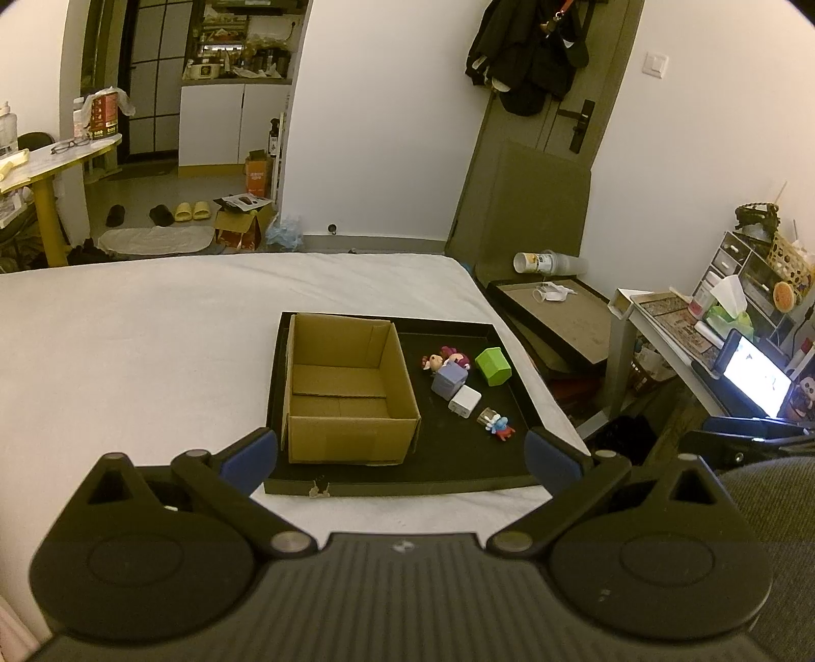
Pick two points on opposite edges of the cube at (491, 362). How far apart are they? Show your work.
Physical span ≈ 7.0 cm
Edges: (484, 349), (503, 383)
Apparent span = √((503 - 484)² + (383 - 349)²) = 39 px
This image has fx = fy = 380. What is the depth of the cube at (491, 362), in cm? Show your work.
Depth = focal length · physical span / apparent span = 380 · 7.0 / 39 = 68.2 cm
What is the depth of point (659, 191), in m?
0.87
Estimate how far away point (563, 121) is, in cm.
118.9
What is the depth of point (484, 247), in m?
1.09
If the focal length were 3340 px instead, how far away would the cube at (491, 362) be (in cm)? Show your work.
Depth = focal length · physical span / apparent span = 3340 · 7.0 / 39 = 599.5 cm
